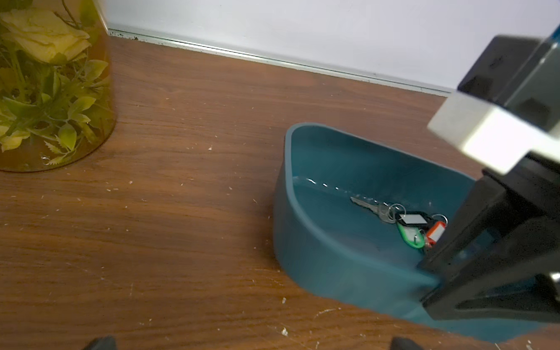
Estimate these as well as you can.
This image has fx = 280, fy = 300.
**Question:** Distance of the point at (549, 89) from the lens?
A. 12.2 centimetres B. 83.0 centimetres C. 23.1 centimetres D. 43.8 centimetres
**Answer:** A.

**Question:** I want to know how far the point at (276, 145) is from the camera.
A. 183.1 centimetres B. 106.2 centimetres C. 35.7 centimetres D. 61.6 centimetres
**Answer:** C.

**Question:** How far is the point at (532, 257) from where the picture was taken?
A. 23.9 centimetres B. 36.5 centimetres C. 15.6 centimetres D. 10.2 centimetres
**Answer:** C.

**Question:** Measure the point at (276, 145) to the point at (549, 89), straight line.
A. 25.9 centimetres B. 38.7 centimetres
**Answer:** A.

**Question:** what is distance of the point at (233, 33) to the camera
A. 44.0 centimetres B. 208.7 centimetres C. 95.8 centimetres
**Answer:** A.

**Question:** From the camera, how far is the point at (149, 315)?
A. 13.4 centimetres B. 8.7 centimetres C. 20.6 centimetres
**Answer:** C.

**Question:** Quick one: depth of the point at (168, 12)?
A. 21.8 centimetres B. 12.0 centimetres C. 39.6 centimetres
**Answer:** C.

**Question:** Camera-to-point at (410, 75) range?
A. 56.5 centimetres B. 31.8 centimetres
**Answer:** A.

